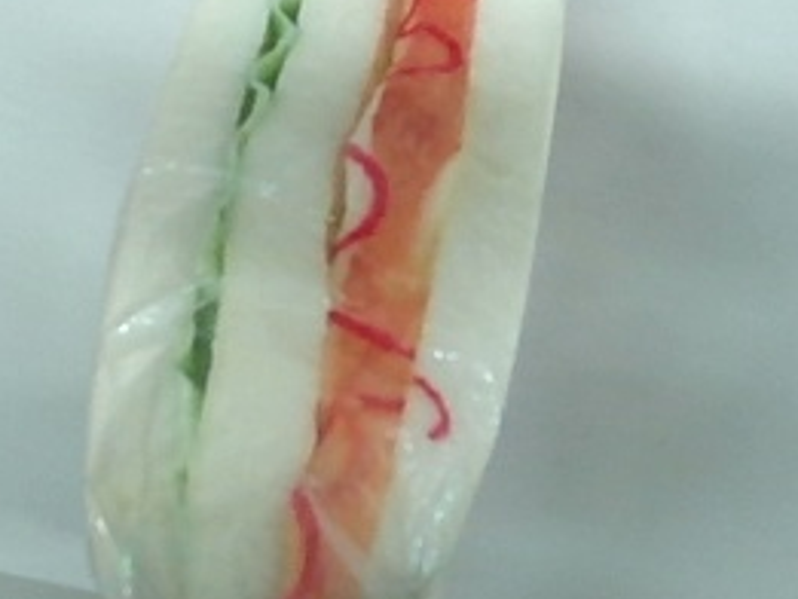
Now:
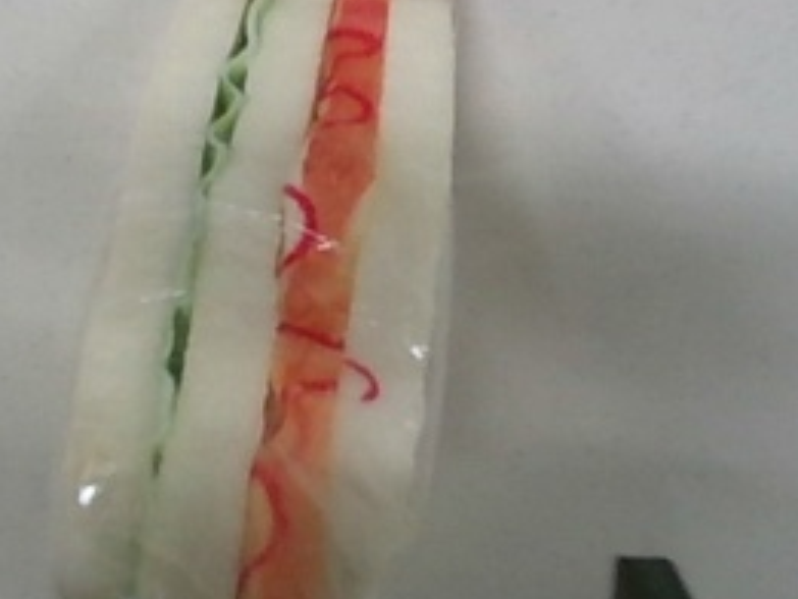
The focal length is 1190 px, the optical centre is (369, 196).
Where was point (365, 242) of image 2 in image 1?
moved
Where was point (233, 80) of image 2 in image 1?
moved
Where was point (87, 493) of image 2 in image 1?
moved
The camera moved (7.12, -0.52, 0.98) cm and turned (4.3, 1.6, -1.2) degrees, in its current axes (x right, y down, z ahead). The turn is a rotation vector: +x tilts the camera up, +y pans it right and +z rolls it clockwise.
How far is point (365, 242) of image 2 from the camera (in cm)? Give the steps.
Match in image 1: it moved, so can't triangulate
Depth ≈ 16.9 cm
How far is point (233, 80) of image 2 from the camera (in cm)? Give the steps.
Match in image 1: it moved, so can't triangulate
Depth ≈ 18.7 cm
